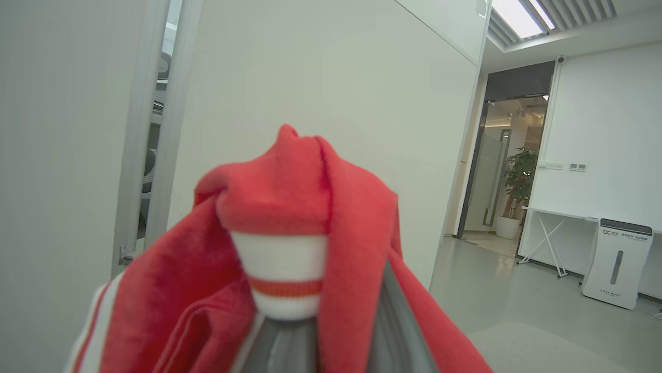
In this picture, how far from the camera is the spot at pixel x=582, y=258? (in m) Return JSON. -> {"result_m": 2.53}
In this picture, how far from the camera is the spot at pixel x=335, y=106? (in m) Return JSON. -> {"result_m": 0.69}
In this picture, how far from the camera is the spot at pixel x=508, y=295? (in m) Return JSON. -> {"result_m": 1.95}
In this picture, how far from the camera is the spot at pixel x=574, y=119? (in m) Return JSON. -> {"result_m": 2.64}
